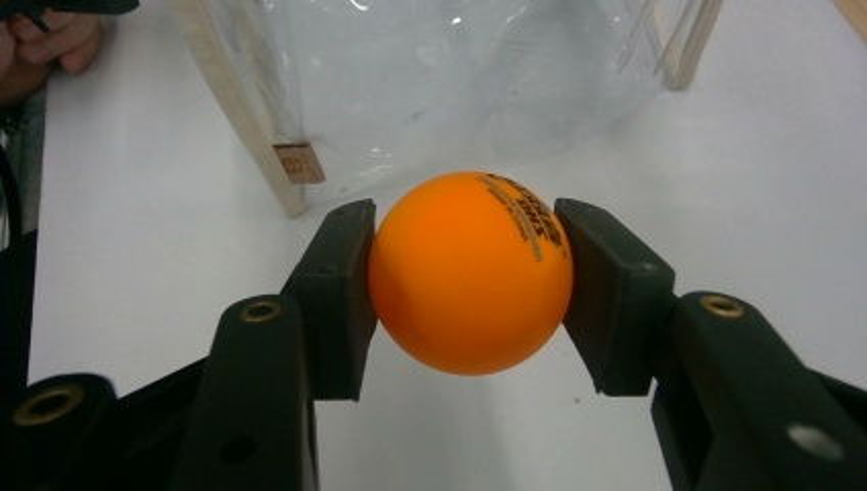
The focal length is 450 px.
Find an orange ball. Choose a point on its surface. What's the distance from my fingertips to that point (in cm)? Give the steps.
Where the fingertips would meet: at (467, 271), depth ≈ 11.2 cm
Orange ball: at (471, 271), depth ≈ 8.2 cm
Forward = object depth - fingertip depth = 8.2 - 11.2 = -3.0 cm
Right of the fingertips ≈ -0.2 cm
Down from the fingertips ≈ -0.2 cm
Distance = √(forward² + right² + down²) = √((-3.0)² + (-0.2)² + (-0.2)²) = 3.0 cm
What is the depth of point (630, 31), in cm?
26.3
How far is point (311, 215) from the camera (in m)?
0.253
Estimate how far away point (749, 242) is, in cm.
21.8
